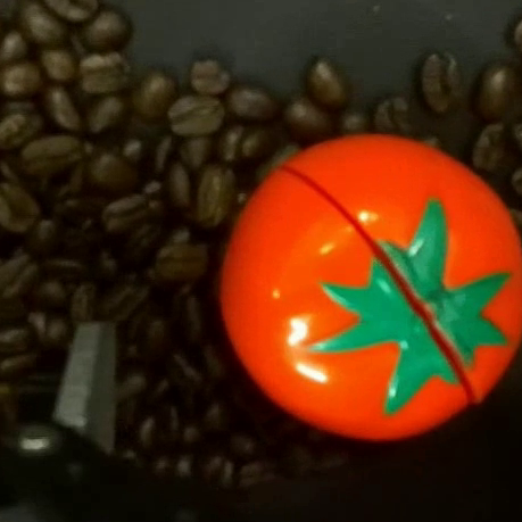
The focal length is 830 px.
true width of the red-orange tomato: 0.059 meters
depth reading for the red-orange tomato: 0.152 meters
